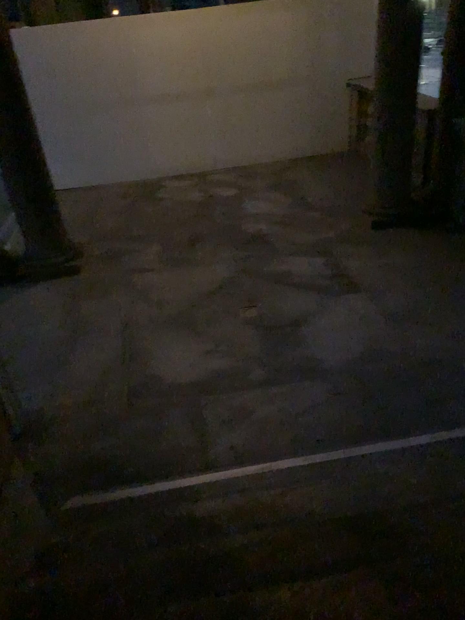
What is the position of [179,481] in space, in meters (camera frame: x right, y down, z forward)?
(-0.25, 0.86, 2.47)

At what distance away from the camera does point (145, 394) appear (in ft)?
11.2

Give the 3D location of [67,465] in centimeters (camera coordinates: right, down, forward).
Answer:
(-93, 92, 293)

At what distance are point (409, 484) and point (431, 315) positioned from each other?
1.99 metres

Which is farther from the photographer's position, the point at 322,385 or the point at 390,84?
the point at 390,84

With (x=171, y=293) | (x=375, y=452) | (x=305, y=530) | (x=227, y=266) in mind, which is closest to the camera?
(x=305, y=530)

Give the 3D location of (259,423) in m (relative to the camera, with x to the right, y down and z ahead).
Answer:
(0.17, 0.72, 3.08)

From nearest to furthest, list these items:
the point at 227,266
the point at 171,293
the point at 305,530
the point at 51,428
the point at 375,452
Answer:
the point at 305,530
the point at 375,452
the point at 51,428
the point at 171,293
the point at 227,266

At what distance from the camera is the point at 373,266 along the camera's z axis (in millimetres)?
4641

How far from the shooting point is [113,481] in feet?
8.89

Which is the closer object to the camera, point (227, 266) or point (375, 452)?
point (375, 452)

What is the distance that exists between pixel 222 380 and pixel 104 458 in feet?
3.04

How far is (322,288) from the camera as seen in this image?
4.40 metres

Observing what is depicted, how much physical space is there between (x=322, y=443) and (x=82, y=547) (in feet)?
4.50

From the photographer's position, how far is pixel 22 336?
4133 mm

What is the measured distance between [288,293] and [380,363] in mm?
1168

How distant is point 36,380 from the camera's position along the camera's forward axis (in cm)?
362

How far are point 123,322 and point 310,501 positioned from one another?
2.48m

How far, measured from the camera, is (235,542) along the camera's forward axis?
189 centimetres

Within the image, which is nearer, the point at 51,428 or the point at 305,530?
the point at 305,530

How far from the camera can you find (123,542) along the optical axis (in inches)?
82.7

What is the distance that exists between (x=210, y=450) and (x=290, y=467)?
21.9 inches

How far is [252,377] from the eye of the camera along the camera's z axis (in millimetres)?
3465
